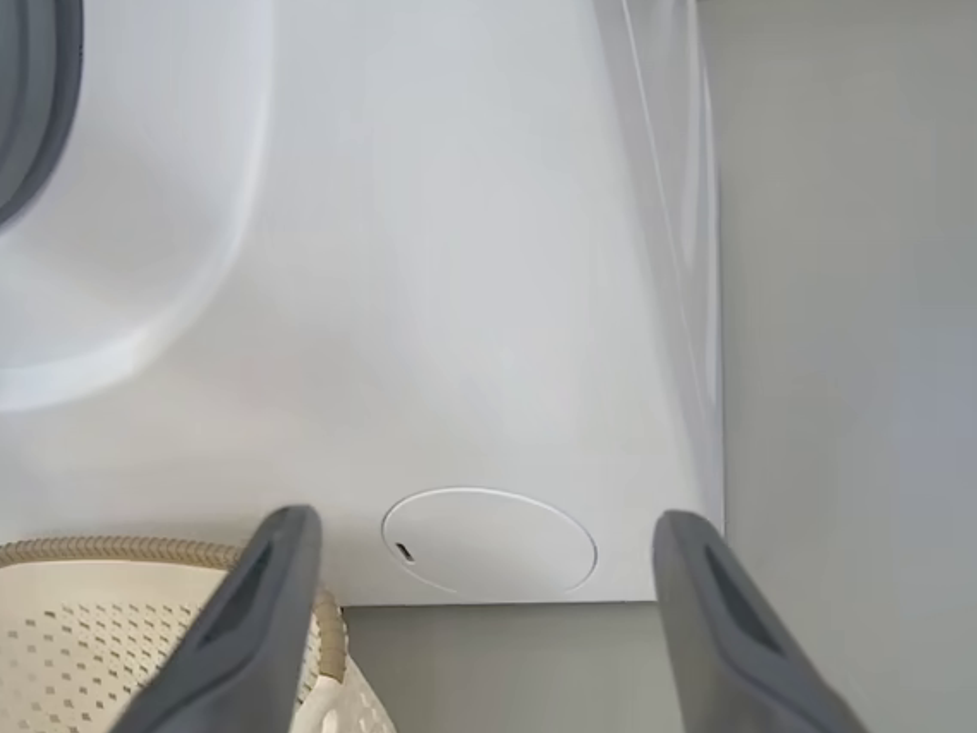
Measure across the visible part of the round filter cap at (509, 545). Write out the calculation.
Physical size ≈ 10.5 cm
Edges: (385, 545), (594, 545)
Size in pixels = 594 − 385 = 209 px
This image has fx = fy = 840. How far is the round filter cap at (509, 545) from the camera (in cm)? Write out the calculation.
Depth = focal length × physical size / size in pixels = 840 × 10.5 / 209 = 42.2 cm
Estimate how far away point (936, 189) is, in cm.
57.4
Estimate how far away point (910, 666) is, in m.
0.382
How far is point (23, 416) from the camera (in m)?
0.386
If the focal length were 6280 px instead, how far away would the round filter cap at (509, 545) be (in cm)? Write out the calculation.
Depth = focal length × physical size / size in pixels = 6280 × 10.5 / 209 = 315.5 cm
